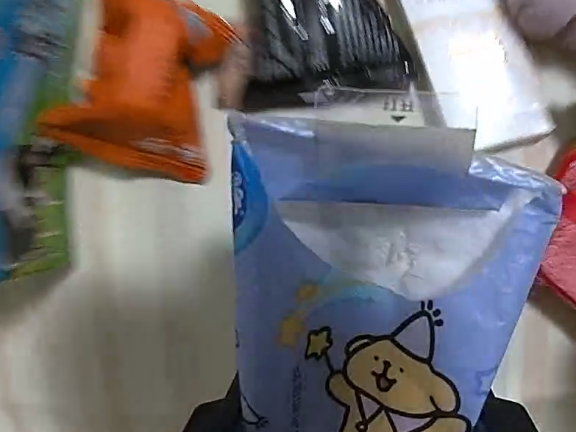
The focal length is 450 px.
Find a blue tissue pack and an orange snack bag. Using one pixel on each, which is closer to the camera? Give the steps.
Blue tissue pack: at (382, 325), depth ~ 7.7 cm
Orange snack bag: at (132, 96), depth ~ 18.3 cm
Depths: 7.7 < 18.3
Answer: blue tissue pack
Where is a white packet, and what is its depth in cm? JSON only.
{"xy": [471, 45], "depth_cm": 23.3}
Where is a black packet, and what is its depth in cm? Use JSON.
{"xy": [312, 17], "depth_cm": 20.9}
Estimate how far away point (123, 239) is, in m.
0.23
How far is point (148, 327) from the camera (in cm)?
23.2
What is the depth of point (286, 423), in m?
0.08
